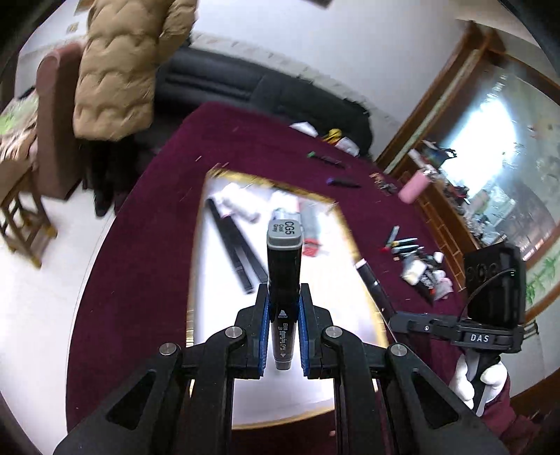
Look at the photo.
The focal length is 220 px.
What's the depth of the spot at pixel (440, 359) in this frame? 0.302 meters
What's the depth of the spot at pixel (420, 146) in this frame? 1.240 meters
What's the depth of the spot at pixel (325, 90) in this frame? 1.341 meters
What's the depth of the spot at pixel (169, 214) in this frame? 0.252 meters
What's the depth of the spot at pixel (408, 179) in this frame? 1.355 meters
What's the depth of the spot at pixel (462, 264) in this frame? 0.891 meters
